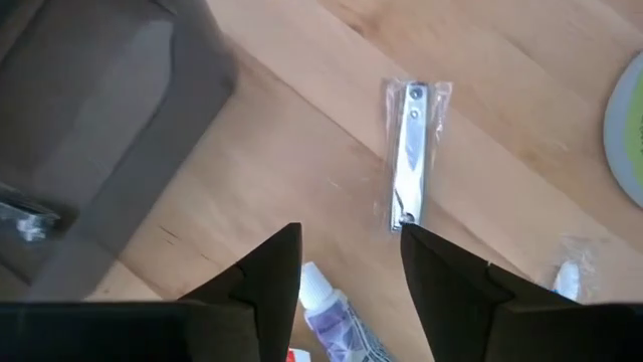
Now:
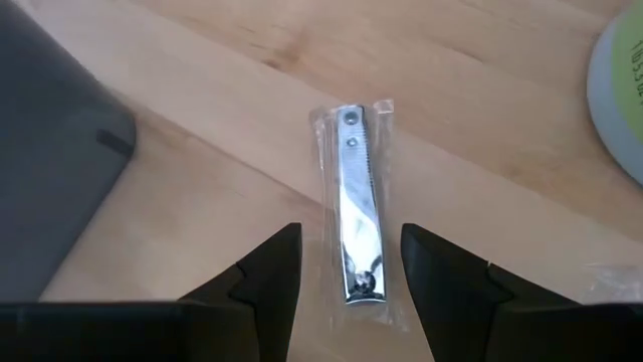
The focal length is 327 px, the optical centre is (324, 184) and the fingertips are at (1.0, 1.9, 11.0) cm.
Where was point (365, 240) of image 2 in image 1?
[410, 191]
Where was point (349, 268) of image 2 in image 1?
[396, 208]
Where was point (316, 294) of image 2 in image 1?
[368, 221]
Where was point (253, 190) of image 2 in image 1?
[327, 136]
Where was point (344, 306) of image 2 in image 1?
[389, 232]
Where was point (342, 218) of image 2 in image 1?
[397, 172]
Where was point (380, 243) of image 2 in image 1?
[421, 195]
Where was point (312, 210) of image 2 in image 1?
[372, 160]
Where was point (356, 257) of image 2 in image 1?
[402, 201]
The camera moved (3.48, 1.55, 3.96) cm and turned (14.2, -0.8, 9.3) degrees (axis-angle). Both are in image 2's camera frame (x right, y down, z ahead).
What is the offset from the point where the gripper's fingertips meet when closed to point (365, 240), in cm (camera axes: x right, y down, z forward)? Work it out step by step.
Match in image 1: (410, 191)
Lens distortion: small
Corrected for the turn = (410, 191) rotated by (-14.2, 0.8, -9.3) degrees = (424, 259)
Shift in x = 424 − 365 = 59 px
Pixels from centre = 424 − 324 = 100 px
Depth = (focal length × move right − pixels from centre × move ahead) / shift = (327 × 3.48 − 100 × 3.96) / 59 = (1137.96 − 396) / 59 = 741.96 / 59 = 12.6 cm
Right of the camera = (x − centre x) × depth / focal length = (365 − 324) × 12.6 / 327 = 1.6 cm
Down from the camera = (y − centre y) × depth / focal length = (240 − 184) × 12.6 / 327 = 2.2 cm
From the fingertips = (right, down, depth) − fingertips = (1.6, 2.2, 12.6) − (1.0, 1.9, 11.0) = (0.6, 0.3, 1.6) cm
If I closed now, would that point be between the fingertips? maybe
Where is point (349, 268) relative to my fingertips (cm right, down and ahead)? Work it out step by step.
Match in image 1: (396, 208)
Lens distortion: small
Corrected for the turn = (396, 208) rotated by (-14.2, 0.8, -9.3) degrees = (414, 279)
Shift in x = 414 − 349 = 65 px
Pixels from centre = 414 − 324 = 90 px
Depth = (focal length × move right − pixels from centre × move ahead) / shift = (327 × 3.48 − 90 × 3.96) / 65 = (1137.96 − 356.4) / 65 = 781.56 / 65 = 12.0 cm
Right of the camera = (x − centre x) × depth / focal length = (349 − 324) × 12.0 / 327 = 0.9 cm
Down from the camera = (y − centre y) × depth / focal length = (268 − 184) × 12.0 / 327 = 3.1 cm
From the fingertips = (right, down, depth) − fingertips = (0.9, 3.1, 12.0) − (1.0, 1.9, 11.0) = (-0.1, 1.2, 1.0) cm
If I closed now, would that point be between the fingertips? maybe
